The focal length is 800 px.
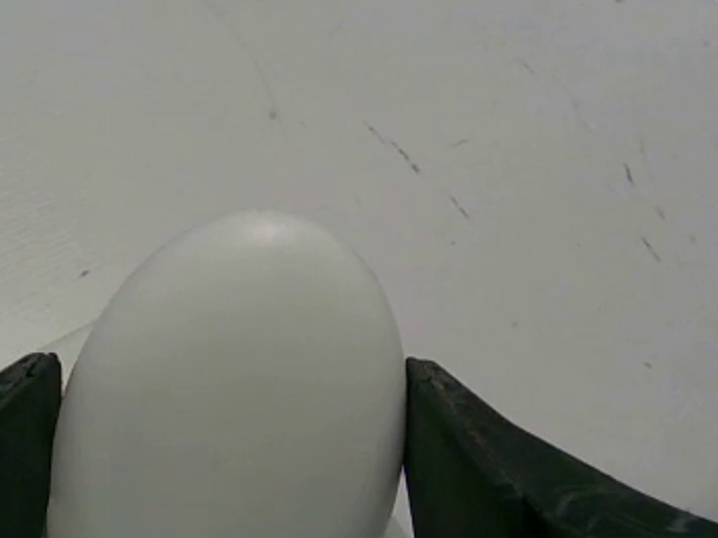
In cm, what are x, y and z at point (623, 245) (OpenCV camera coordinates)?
(13.1, -1.2, 42.0)

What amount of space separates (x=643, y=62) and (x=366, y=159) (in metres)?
0.200

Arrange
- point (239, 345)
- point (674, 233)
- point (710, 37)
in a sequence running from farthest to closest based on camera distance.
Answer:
point (710, 37), point (674, 233), point (239, 345)

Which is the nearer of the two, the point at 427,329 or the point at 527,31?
the point at 427,329

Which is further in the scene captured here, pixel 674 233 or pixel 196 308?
pixel 674 233

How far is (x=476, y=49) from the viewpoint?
0.449 meters

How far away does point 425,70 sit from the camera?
0.430 m

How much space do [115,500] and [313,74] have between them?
30.9cm

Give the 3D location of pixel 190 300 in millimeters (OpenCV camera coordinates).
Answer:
(-27, 5, 128)

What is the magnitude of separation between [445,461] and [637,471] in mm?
281

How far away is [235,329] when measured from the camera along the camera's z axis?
5.02 inches

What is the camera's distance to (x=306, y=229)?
0.139m

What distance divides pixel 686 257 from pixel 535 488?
37.4cm

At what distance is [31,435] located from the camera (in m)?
0.123

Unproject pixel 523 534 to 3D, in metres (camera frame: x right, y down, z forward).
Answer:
(0.016, 0.026, 0.080)

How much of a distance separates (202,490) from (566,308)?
0.956 feet

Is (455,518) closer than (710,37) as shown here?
Yes

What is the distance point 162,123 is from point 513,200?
0.575ft

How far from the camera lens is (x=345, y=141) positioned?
391 millimetres

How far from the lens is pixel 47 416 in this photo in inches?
5.15

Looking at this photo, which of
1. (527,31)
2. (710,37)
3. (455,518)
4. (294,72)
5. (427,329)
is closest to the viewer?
(455,518)

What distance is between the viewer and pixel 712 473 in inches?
14.83

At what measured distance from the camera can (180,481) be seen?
0.125 metres
